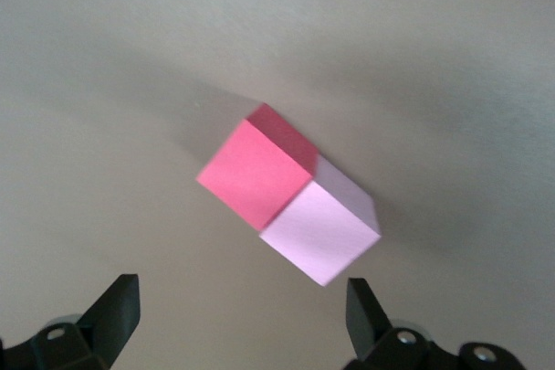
**Question:** How far do I need to slide sideways to line up with the pink block near column 327, row 227? Measure in mm. No need to be exact. Answer in a sentence.
**Answer:** The left/right gap between the gripper fingers and the pink block near column 327, row 227 measures 52mm right.

**Question:** Along the approach axis only, how far from the fingertips to the pink block near column 327, row 227? Measure in mm. No need to be exact. Answer in a sentence.
**Answer:** Moving straight along its axis, the tool tip reaches the level of the pink block near column 327, row 227 after 80mm.

